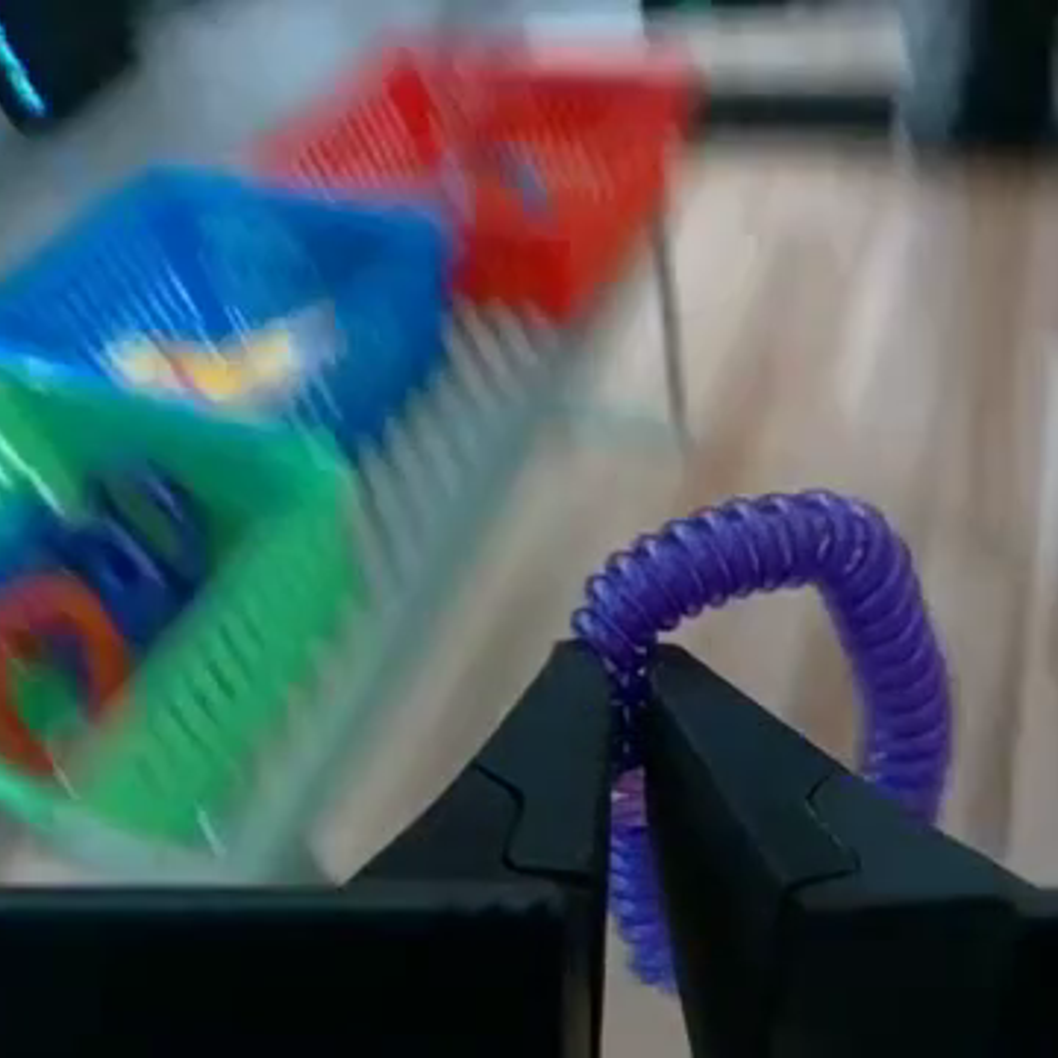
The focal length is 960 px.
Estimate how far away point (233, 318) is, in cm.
40.3
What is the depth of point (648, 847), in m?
0.096
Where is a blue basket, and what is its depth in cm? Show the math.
Location: (213, 260)
Endpoints: (43, 248), (441, 344)
Size in the image = √((441 - 43)² + (344 - 248)²) = 409 px
Real size ≈ 15.6 cm
Distance from the camera = focal length · real size / size in the image = 960 · 15.6 / 409 = 36.6 cm
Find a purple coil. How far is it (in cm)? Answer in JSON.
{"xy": [774, 542], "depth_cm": 9.8}
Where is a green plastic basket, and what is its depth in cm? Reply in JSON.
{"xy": [10, 442], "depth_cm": 31.7}
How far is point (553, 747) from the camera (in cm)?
7.9
